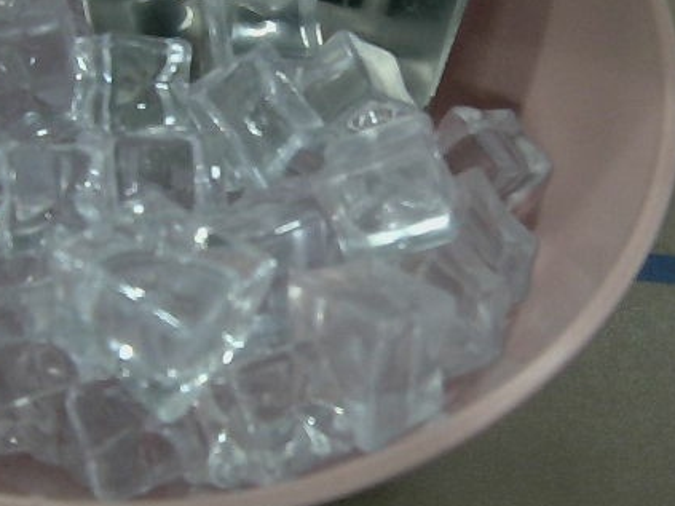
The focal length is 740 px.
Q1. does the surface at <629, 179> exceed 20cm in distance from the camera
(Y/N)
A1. N

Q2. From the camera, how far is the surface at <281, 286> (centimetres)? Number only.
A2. 14

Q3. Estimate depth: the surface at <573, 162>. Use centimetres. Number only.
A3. 17

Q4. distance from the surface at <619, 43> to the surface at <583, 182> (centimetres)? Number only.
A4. 3

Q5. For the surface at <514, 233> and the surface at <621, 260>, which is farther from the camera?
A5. surface at <514, 233>

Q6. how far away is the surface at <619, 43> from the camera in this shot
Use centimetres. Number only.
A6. 17

